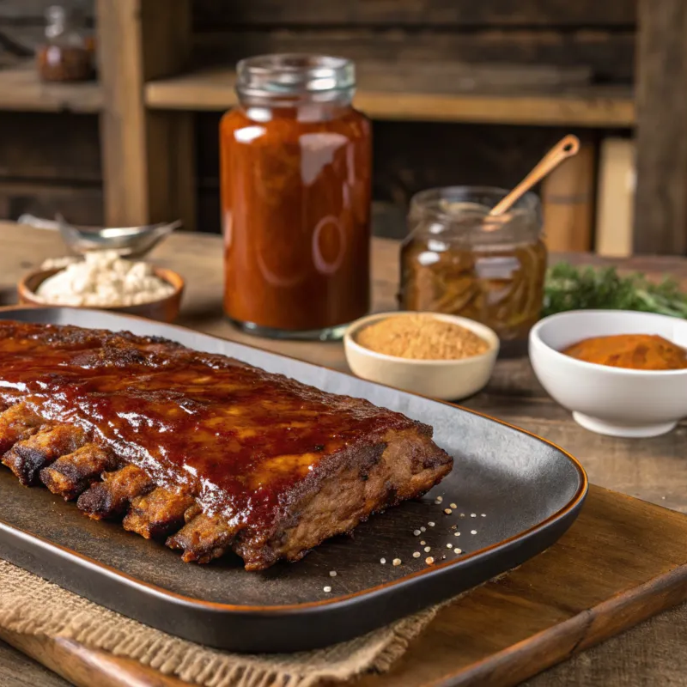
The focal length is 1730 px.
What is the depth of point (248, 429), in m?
0.802
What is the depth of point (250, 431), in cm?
80.1
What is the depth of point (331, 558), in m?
0.788
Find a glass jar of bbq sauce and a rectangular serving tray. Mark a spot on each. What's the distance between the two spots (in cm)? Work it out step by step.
Glass jar of bbq sauce: pixel (296, 199), depth ≈ 103.2 cm
Rectangular serving tray: pixel (155, 574), depth ≈ 77.8 cm
Gap across the image ≈ 20.3 cm
Depth gap = 103.2 − 77.8 = 25.4 cm
Straight-line distance = √(gap across the image² + depth gap²) = √(20.3² + 25.4²) = 32.5 cm
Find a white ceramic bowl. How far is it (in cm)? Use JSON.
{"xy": [621, 384], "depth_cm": 90.6}
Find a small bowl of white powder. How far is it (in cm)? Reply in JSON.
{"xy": [106, 285], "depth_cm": 108.4}
